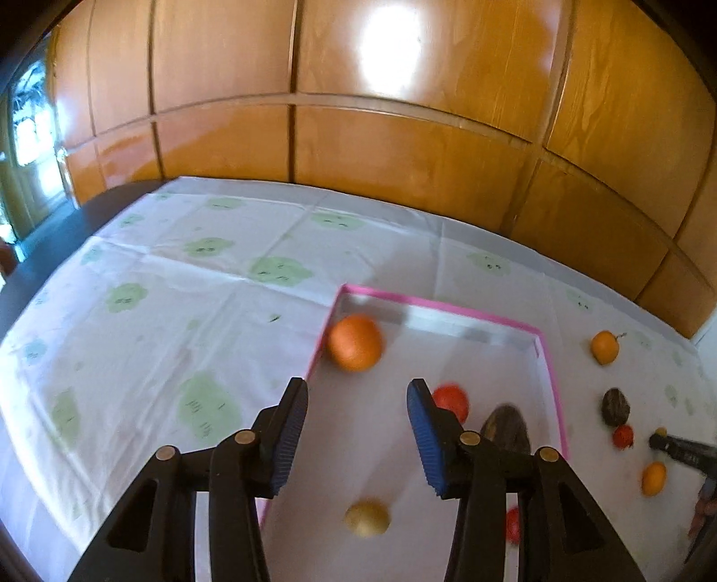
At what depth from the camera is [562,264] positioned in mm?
372

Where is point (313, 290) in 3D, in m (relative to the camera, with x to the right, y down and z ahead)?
(-0.040, -0.020, 0.255)

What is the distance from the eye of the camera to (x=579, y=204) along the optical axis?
314mm

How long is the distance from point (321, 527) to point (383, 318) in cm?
16.7

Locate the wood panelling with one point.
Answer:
[390, 49]

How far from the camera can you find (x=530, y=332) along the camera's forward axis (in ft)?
0.69

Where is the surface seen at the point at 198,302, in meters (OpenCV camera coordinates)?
(-0.151, -0.009, 0.233)

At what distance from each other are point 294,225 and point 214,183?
0.25 m

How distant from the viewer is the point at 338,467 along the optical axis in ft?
0.49

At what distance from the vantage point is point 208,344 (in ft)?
0.67

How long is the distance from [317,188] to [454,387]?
1.234ft

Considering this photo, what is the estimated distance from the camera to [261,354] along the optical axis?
20.4cm

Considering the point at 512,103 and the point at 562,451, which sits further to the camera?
the point at 512,103

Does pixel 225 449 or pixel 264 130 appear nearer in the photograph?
pixel 225 449

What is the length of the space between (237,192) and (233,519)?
1.515 feet

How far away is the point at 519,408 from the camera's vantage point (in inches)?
7.34

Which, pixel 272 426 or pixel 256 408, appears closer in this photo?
pixel 272 426

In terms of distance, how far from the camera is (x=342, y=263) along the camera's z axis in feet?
0.94
